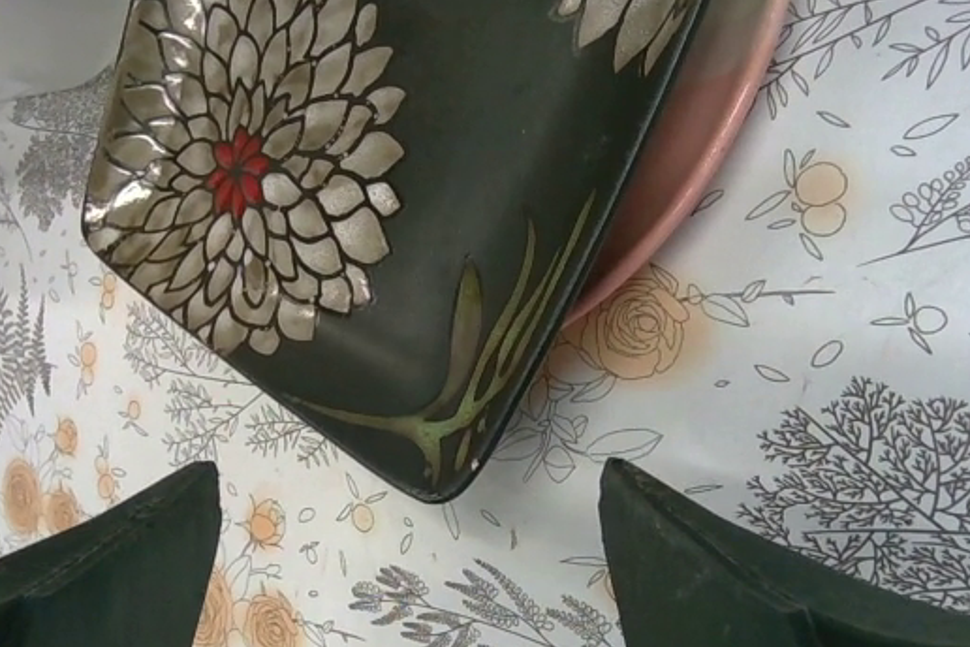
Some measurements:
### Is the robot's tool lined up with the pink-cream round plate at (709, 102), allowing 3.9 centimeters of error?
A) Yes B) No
B

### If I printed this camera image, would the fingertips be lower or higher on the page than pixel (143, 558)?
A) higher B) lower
A

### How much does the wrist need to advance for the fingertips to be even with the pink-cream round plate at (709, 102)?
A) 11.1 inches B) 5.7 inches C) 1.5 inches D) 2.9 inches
D

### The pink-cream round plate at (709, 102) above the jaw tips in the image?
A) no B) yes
B

